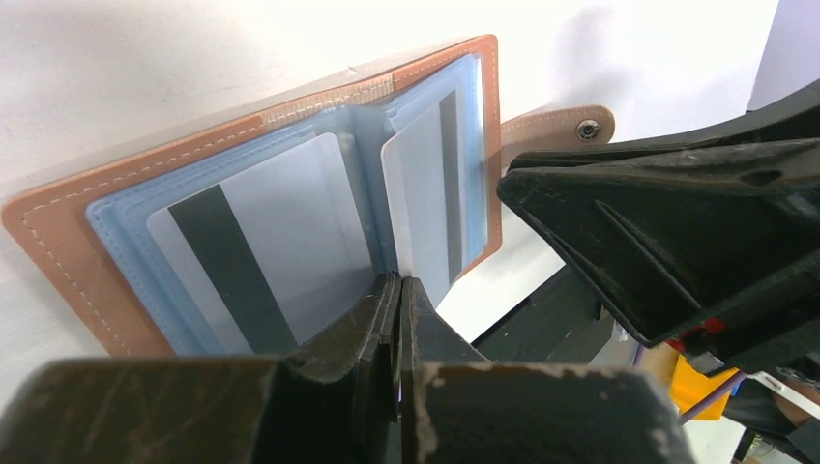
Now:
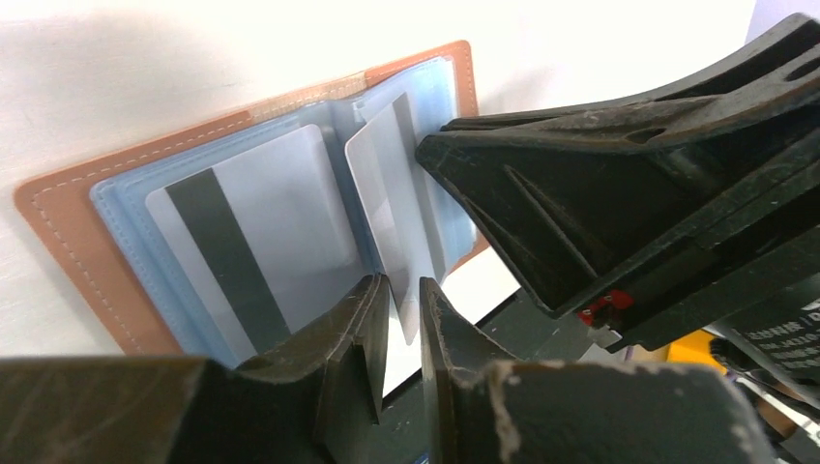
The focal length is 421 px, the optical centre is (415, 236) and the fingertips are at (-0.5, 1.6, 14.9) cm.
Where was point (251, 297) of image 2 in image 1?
[254, 306]
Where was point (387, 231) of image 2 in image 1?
[404, 242]
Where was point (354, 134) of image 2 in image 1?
[382, 144]
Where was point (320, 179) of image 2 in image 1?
[335, 189]
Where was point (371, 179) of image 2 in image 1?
[397, 188]
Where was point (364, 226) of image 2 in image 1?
[379, 234]
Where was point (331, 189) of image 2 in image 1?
[346, 199]
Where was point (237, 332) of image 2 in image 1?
[236, 338]
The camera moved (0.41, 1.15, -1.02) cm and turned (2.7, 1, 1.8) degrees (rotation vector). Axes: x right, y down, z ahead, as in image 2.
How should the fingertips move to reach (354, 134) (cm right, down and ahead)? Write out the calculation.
Match in image 1: (382, 144)
Lens distortion: small
Without the rotation = (382, 144) rotated by (-2.7, -1, -1.8) degrees = (372, 166)
Shift in y = 166 - 134 = 32 px
Pixels from centre = 166 - 236 = -70 px
Depth = (focal length * move down - pixels from centre * move ahead) / shift = (421 * 1.15 - (-70) * (-1.02)) / 32 = (484.15 - 71.4) / 32 = 412.75 / 32 = 12.9 cm
Right of the camera = (x - centre x) * depth / focal length = (354 - 415) * 12.9 / 421 = -1.9 cm
Down from the camera = (y - centre y) * depth / focal length = (134 - 236) * 12.9 / 421 = -3.1 cm
From the fingertips = (right, down, depth) - fingertips = (-1.9, -3.1, 12.9) - (-0.5, 1.6, 14.9) = (-1.4, -4.7, -2.0) cm
Between the fingers? no
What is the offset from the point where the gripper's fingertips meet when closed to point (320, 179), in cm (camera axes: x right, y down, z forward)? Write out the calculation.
Match in image 1: (335, 189)
Lens distortion: small
Without the rotation = (335, 189) rotated by (-2.7, -1, -1.8) degrees = (327, 212)
Shift in y = 212 - 179 = 33 px
Pixels from centre = 212 - 236 = -24 px
Depth = (focal length * move down - pixels from centre * move ahead) / shift = (421 * 1.15 - (-24) * (-1.02)) / 33 = (484.15 - 24.48) / 33 = 459.67 / 33 = 13.9 cm
Right of the camera = (x - centre x) * depth / focal length = (320 - 415) * 13.9 / 421 = -3.1 cm
Down from the camera = (y - centre y) * depth / focal length = (179 - 236) * 13.9 / 421 = -1.9 cm
From the fingertips = (right, down, depth) - fingertips = (-3.1, -1.9, 13.9) - (-0.5, 1.6, 14.9) = (-2.6, -3.5, -1.0) cm
Between the fingers? no
